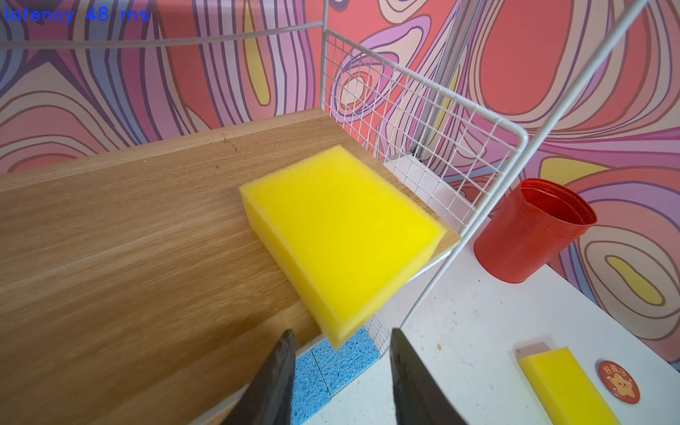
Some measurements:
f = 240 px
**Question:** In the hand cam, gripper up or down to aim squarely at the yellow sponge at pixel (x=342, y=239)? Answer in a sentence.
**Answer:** Move up in the image.

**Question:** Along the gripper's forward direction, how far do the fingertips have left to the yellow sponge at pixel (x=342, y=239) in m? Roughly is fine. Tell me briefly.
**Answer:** Still 0.03 m.

